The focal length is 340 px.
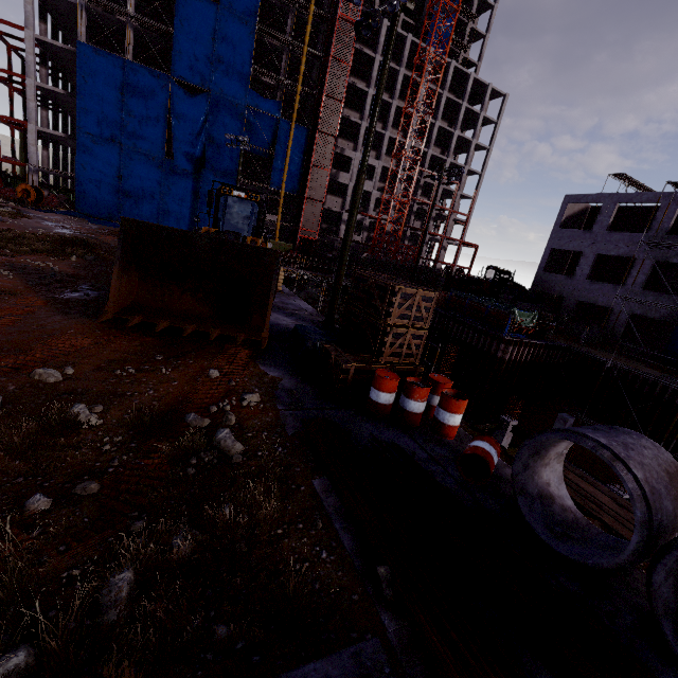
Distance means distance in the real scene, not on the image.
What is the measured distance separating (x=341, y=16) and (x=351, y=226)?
43219 mm

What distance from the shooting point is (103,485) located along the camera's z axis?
13.5 feet

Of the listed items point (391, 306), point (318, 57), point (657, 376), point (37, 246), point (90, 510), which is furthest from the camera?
point (318, 57)

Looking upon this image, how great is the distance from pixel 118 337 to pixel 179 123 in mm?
39854

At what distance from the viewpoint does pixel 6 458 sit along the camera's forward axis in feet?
13.3

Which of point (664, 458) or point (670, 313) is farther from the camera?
point (670, 313)

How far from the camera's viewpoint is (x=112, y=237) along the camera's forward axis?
999 inches

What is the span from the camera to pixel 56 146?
41.3 m

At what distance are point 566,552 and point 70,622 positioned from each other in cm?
545

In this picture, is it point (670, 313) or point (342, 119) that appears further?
point (342, 119)

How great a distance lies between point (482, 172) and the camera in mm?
58094

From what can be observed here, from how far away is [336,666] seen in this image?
9.29ft

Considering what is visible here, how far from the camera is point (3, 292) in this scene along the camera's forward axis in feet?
30.7

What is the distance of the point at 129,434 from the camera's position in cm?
506

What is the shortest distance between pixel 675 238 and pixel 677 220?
16.2 ft

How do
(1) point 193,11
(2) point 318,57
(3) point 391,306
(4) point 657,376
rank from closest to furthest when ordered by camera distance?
(3) point 391,306
(4) point 657,376
(1) point 193,11
(2) point 318,57

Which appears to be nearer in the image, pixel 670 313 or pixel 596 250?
pixel 670 313

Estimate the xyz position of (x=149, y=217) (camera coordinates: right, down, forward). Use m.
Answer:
(-21.98, -14.10, 39.41)

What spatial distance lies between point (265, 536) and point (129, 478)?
1961 millimetres

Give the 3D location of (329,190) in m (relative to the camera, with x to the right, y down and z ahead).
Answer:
(-1.40, -23.12, 52.66)

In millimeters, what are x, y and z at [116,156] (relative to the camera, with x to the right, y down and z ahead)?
(-23887, -19575, 36312)

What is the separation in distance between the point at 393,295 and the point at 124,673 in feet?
22.2

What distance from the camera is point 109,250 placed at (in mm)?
19719
